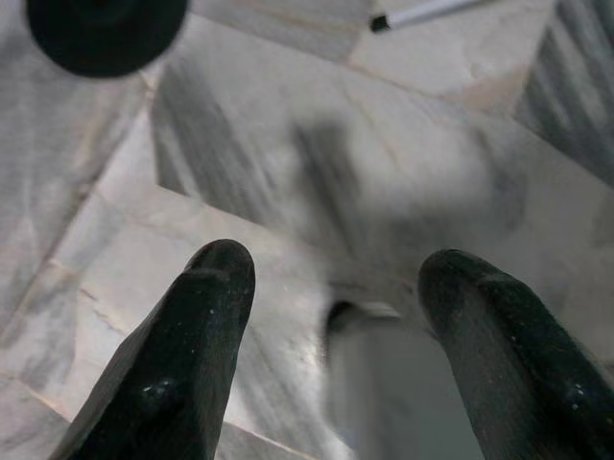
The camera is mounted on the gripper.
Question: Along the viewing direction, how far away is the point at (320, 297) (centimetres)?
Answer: About 63.1 centimetres.

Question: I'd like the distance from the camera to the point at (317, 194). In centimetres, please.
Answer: 64.9 centimetres.

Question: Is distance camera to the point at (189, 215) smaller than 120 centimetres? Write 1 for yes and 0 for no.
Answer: 1

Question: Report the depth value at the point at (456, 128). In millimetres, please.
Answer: Around 652 millimetres.

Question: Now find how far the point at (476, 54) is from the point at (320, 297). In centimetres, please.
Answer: Roughly 48.5 centimetres in a straight line.

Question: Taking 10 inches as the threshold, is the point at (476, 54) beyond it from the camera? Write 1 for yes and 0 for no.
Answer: 1

